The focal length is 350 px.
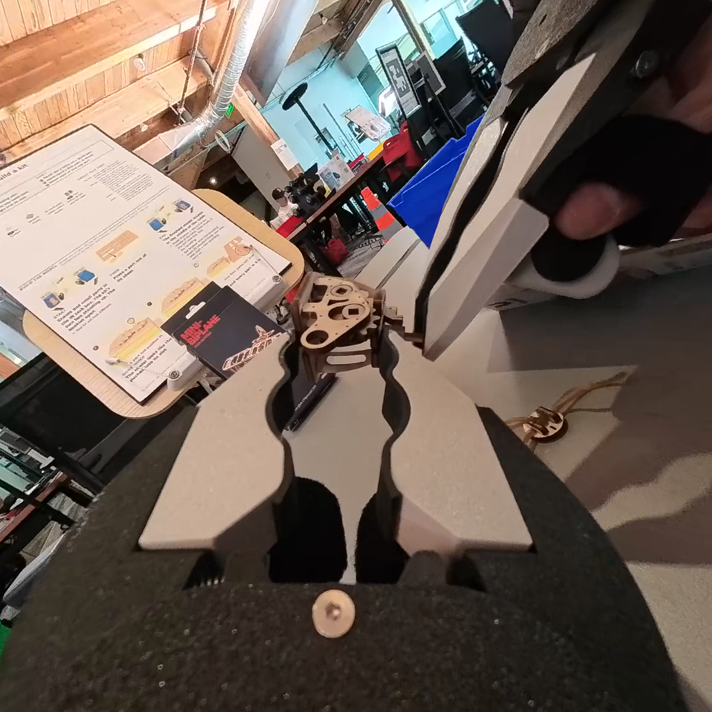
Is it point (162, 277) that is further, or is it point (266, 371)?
point (162, 277)

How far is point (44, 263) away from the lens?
1.523 feet

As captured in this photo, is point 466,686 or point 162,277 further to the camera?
point 162,277

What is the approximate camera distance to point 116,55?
137.66 inches

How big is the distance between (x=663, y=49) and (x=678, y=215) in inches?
2.07

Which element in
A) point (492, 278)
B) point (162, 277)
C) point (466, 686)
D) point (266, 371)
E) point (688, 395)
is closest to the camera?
point (466, 686)

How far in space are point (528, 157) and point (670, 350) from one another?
14.4cm

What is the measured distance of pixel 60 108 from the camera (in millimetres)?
4000

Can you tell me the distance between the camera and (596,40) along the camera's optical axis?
0.108 metres

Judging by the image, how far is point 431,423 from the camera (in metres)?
0.090

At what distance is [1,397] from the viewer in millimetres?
1113

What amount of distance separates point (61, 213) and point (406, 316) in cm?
52.5

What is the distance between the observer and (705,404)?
6.26 inches

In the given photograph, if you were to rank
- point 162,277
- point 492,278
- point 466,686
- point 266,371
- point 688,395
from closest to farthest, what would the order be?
point 466,686 < point 266,371 < point 492,278 < point 688,395 < point 162,277

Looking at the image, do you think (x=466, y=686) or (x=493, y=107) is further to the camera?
(x=493, y=107)

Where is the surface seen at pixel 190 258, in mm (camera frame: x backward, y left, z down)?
(-503, 242, -141)

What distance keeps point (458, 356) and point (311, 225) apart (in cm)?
269.9

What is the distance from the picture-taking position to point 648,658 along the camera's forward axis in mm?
49

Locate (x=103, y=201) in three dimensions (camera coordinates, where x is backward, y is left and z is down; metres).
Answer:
(-0.521, 0.384, -0.233)

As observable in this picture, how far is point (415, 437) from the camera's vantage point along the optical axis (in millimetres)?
85

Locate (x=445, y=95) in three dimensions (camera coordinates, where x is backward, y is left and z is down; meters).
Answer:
(-3.115, -0.748, -2.209)

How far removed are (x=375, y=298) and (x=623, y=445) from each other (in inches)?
5.33

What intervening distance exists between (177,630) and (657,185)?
169mm
